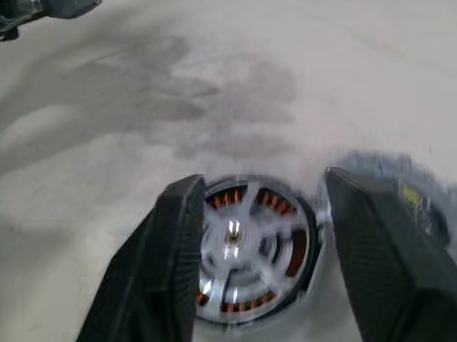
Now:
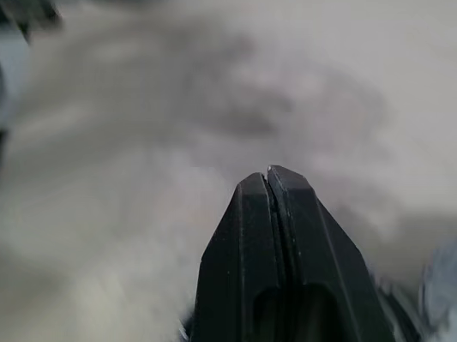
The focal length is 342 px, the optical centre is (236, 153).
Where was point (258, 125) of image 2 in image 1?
[199, 106]
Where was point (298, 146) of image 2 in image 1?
[230, 117]
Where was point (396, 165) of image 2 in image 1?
[299, 121]
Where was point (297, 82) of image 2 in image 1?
[228, 71]
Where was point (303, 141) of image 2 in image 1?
[234, 113]
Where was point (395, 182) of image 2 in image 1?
[298, 131]
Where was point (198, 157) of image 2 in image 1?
[154, 135]
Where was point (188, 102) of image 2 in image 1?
[142, 96]
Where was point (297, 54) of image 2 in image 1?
[228, 49]
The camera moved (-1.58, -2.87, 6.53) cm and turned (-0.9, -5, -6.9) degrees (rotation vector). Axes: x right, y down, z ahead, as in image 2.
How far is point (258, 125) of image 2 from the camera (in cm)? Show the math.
Same point in image 1: (199, 106)
Lens distortion: small
Corrected for the turn = (199, 106) rotated by (0.9, 5, 6.9) degrees = (235, 98)
Disparity in y = 98 − 125 = -27 px
Pixels from centre = 98 − 153 = -55 px
Depth = (focal length × move down − pixels from centre × move ahead) ÷ disparity = (342 × (-2.87) − (-55) × 6.53) ÷ (-27) = (-981.54 − (-359.15)) ÷ (-27) = -622.39 ÷ (-27) = 23.1 cm
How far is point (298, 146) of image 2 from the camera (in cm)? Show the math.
Same point in image 1: (230, 117)
Lens distortion: small
Corrected for the turn = (230, 117) rotated by (0.9, 5, 6.9) degrees = (265, 113)
Disparity in x = 265 − 298 = -33 px
Pixels from centre = 265 − 236 = 29 px
Depth = (focal length × move right − pixels from centre × move ahead) ÷ disparity = (342 × (-1.58) − 29 × 6.53) ÷ (-33) = (-540.36 − 189.37) ÷ (-33) = -729.73 ÷ (-33) = 22.1 cm
